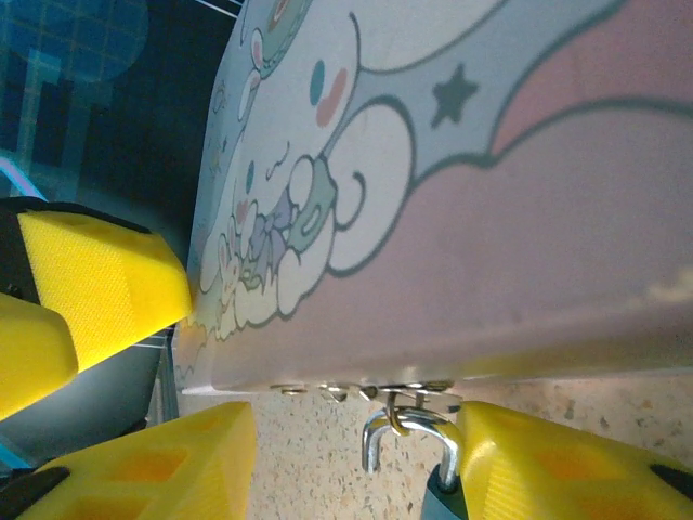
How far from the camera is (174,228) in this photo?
26.58 inches

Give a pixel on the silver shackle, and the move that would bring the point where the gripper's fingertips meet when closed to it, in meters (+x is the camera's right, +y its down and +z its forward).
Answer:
[404, 428], offset (0.011, 0.000, -0.003)

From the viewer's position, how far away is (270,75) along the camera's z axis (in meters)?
0.09

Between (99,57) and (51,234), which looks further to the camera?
(99,57)

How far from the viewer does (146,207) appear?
2.128ft

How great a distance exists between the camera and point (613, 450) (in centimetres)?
6.8

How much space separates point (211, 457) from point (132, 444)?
0.01 m

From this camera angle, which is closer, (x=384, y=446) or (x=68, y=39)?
(x=384, y=446)

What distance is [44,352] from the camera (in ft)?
0.27

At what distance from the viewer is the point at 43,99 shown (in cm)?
55.7

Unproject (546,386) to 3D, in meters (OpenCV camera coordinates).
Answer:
(0.049, 0.030, 0.105)

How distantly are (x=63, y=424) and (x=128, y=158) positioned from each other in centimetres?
45.2

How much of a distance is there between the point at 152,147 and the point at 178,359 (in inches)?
22.85

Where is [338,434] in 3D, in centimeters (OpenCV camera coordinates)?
(-0.4, 7.5, 18.5)

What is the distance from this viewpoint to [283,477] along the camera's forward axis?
0.743ft

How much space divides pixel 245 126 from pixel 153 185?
0.61m

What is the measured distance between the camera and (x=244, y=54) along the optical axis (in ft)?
0.41

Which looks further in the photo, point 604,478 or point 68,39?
point 68,39
